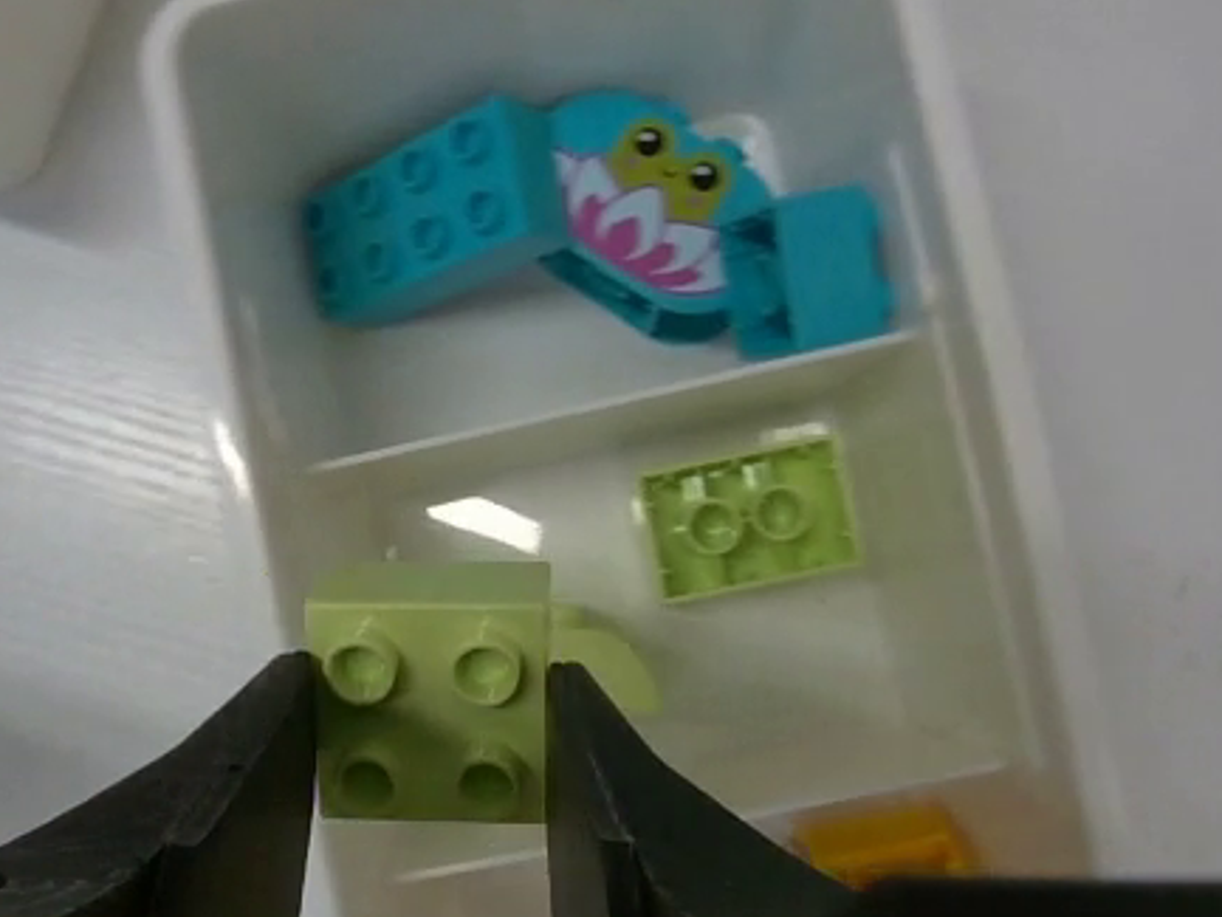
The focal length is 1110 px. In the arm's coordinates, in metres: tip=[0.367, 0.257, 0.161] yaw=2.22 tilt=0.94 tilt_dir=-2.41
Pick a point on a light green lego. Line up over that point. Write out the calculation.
Light green lego: at (430, 681)
Where the gripper would land: (430, 687)
Gap right in the picture ≈ 0.001 m
Gap up in the picture ≈ 0.002 m
Picture right, in the arm's axes = (cos(yaw), sin(yaw)) = (cos(2.22), sin(2.22)) = (-0.605, 0.797)
Picture up, in the arm's axes = (-sin(yaw), cos(yaw)) = (-0.797, -0.605)
Move = gap right · picture right + gap up · picture up = 0.001 · (-0.605, 0.797) + 0.002 · (-0.797, -0.605) = (-0.002, 0.000) m
Goal = tip + move = (0.367, 0.257) + (-0.002, 0.000) = (0.365, 0.257) m
Distance to move = √((-0.002)² + 0.000²) = 0.002 m
Lined up before moving (within 0.02 m)? 0.002 < 0.02, so yes
